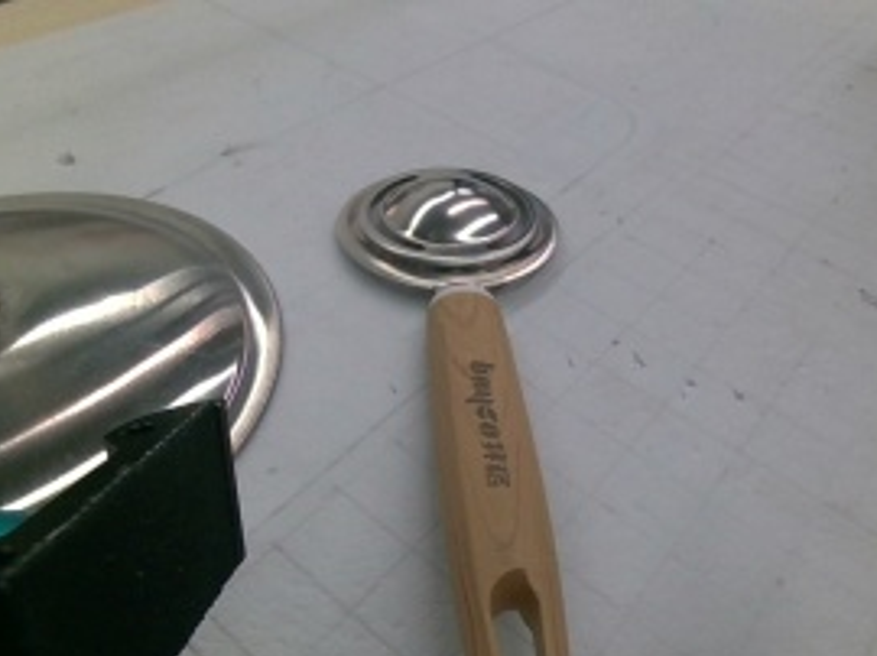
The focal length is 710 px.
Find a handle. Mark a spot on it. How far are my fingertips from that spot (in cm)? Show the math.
Where the fingertips would meet: at (564, 436), depth ≈ 11.4 cm
Handle: at (505, 573), depth ≈ 13.8 cm
Forward = object depth - fingertip depth = 13.8 - 11.4 = 2.4 cm
Right of the fingertips ≈ -0.9 cm
Down from the fingertips ≈ 2.9 cm
Total distance = sqrt(forward^2 + right^2 + down^2) = sqrt(2.4^2 + (-0.9)^2 + 2.9^2) = 3.9 cm
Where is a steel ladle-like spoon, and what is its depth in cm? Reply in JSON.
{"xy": [443, 228], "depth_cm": 23.2}
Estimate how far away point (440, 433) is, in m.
0.17
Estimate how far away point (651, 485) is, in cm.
18.4
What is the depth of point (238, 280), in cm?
21.3
